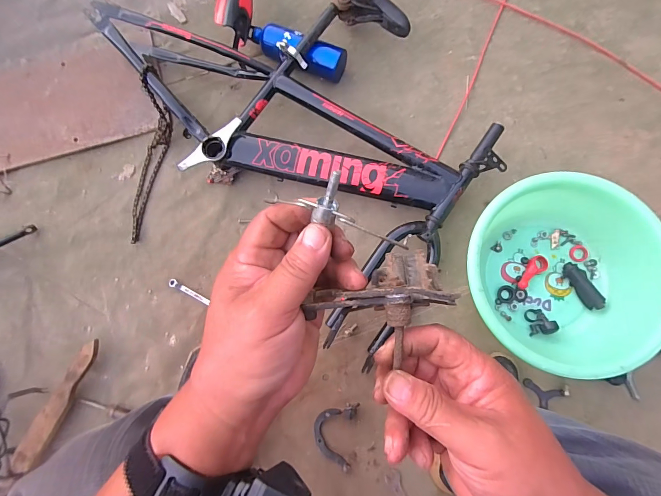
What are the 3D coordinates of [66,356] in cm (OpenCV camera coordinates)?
(-54.8, 22.6, 73.9)

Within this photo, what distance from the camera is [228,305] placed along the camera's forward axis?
0.202 m

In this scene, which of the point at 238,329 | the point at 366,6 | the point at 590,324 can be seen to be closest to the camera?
the point at 238,329

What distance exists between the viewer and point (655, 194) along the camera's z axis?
72.9 centimetres

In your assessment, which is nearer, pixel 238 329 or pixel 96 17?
pixel 238 329

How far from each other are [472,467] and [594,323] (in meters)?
0.629

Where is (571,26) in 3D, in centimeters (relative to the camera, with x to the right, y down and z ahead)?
(57.2, -52.2, 81.5)

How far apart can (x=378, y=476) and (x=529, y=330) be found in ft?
1.325

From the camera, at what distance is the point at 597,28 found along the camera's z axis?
2.667 feet

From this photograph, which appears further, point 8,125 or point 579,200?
point 8,125

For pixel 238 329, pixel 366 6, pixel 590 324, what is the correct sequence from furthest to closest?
1. pixel 366 6
2. pixel 590 324
3. pixel 238 329

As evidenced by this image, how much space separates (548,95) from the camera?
791 millimetres

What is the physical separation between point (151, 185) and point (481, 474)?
81.0cm

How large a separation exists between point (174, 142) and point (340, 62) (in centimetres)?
41.1

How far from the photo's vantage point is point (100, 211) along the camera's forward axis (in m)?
0.779

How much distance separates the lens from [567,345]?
0.627 meters

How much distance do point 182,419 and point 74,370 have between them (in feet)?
2.164

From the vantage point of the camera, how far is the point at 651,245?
0.605 m

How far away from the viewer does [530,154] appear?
758mm

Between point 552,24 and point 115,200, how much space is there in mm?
1082

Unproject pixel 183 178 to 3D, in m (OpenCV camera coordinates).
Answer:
(-0.321, -0.151, 0.779)

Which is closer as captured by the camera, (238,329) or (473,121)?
(238,329)

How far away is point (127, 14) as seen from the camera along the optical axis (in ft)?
2.307
